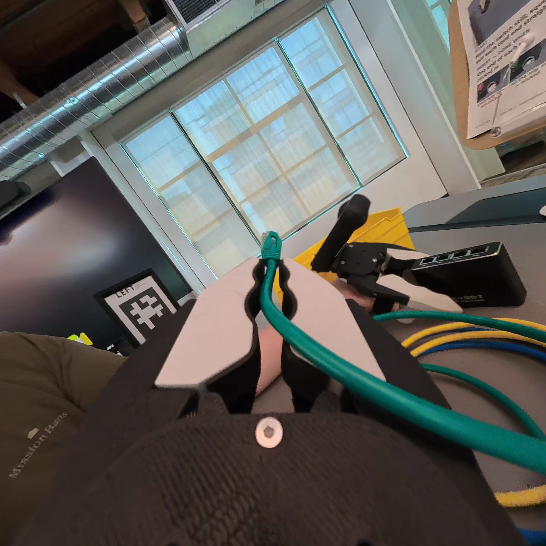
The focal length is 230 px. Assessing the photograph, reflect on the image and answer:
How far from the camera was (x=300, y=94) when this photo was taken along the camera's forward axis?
2.875 metres

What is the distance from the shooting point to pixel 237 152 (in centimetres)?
288.2

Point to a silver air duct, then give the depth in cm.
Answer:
(97, 97), 201.1 cm

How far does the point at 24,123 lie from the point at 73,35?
0.985 meters

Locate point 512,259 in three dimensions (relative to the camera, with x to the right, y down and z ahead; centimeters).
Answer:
(30.4, -1.7, 29.0)

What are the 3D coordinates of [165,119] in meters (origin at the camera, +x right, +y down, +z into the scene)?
(-1.294, -1.861, 2.768)

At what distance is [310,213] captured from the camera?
3.039 m

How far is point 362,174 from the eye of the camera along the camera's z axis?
9.973 feet

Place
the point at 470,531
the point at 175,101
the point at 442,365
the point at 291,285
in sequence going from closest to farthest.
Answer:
the point at 470,531, the point at 291,285, the point at 442,365, the point at 175,101

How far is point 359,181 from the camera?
303.0 centimetres

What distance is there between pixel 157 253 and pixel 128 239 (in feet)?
0.613

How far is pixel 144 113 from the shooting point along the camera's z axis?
105.65 inches

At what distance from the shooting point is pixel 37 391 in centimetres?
29.1

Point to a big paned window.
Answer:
(260, 142)

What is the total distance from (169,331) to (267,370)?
29.7 centimetres

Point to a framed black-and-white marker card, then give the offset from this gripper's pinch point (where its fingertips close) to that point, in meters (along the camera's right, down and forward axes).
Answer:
(138, 307), offset (-0.483, 0.132, 0.682)

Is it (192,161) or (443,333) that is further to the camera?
(192,161)

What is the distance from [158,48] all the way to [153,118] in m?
0.881

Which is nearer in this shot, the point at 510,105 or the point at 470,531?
the point at 470,531

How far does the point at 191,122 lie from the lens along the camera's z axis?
279.9cm
